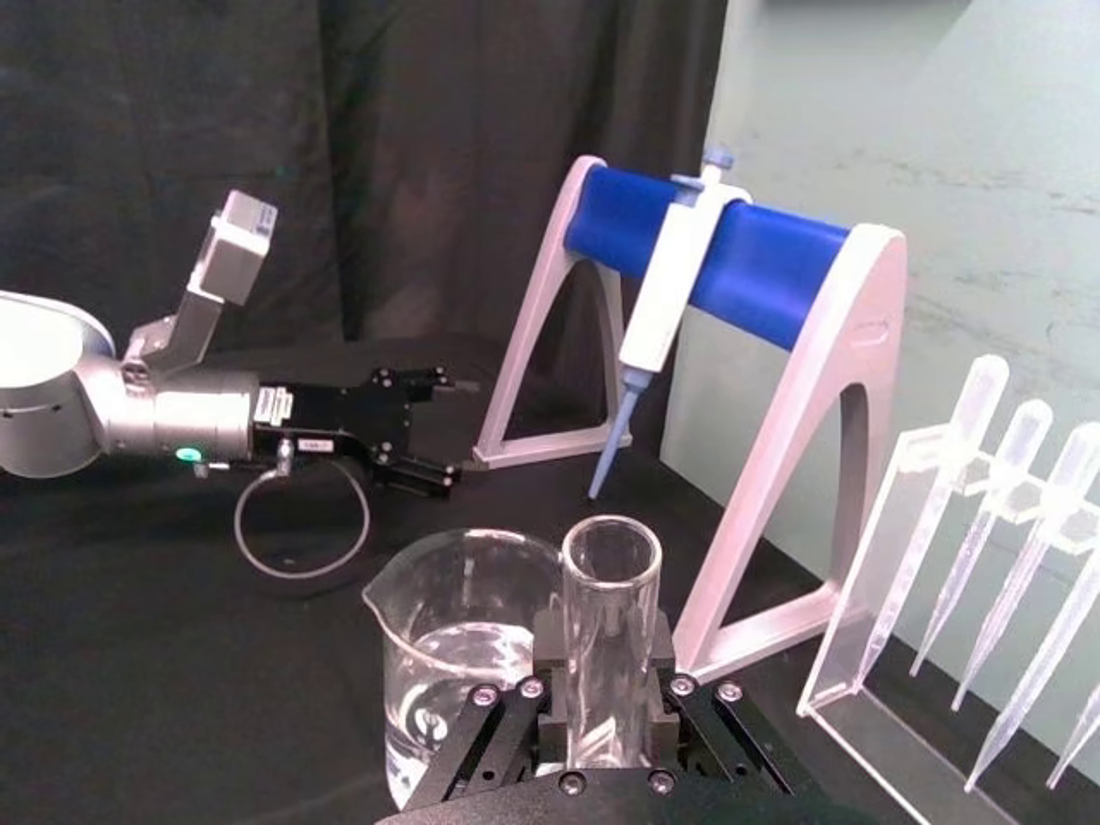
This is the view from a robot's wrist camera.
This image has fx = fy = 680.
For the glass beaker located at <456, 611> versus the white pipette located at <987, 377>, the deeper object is the glass beaker.
